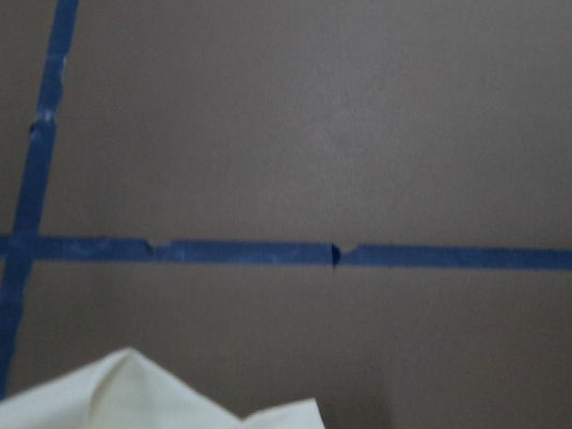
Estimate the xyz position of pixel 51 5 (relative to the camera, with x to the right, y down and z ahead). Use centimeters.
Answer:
(-11.7, -10.4, 24.4)

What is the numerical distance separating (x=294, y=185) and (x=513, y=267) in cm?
10.5

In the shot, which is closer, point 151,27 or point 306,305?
point 306,305

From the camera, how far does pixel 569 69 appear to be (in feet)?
0.915

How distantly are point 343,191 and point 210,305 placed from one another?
3.09 inches

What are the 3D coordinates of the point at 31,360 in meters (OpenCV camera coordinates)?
(-0.091, 0.052, 0.177)

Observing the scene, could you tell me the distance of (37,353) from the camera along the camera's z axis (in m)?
0.178

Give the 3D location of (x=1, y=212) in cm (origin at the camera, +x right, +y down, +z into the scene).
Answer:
(-11.4, -0.1, 19.7)

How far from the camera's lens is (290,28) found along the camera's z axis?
0.261 m

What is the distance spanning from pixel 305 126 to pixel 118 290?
4.44 inches

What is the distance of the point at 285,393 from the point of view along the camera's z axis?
18.4cm

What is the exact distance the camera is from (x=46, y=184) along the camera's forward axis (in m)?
0.205

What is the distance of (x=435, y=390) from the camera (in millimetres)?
193

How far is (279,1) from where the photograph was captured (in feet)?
0.880

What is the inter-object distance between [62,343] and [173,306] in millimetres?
41

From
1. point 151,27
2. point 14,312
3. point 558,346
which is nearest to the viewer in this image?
point 14,312

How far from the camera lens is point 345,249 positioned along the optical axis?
0.212 m

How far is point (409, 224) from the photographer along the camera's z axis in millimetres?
222

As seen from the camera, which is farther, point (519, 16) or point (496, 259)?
point (519, 16)

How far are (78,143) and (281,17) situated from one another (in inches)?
4.92

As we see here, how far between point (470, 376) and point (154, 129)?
17.1 cm

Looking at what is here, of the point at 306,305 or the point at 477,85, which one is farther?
the point at 477,85

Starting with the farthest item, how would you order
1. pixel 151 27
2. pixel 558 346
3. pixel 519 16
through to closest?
1. pixel 519 16
2. pixel 151 27
3. pixel 558 346
